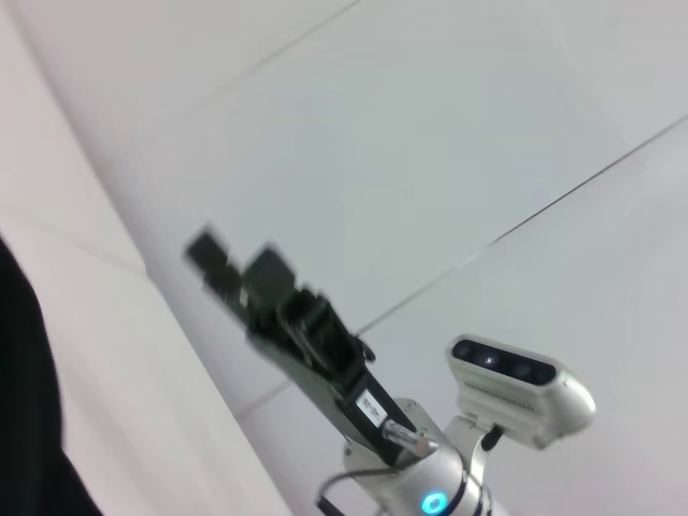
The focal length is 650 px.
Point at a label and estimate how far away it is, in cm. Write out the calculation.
Pixel: (369, 405)
Opposite edges: (360, 395), (383, 421)
Size in pixels = √((383 - 360)² + (421 - 395)²) = 35 px
True size ≈ 2.2 cm
Depth = focal length × true size / size in pixels = 650 × 2.2 / 35 = 40.9 cm
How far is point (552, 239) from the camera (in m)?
0.783
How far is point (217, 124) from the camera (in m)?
0.834
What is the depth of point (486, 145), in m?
0.800
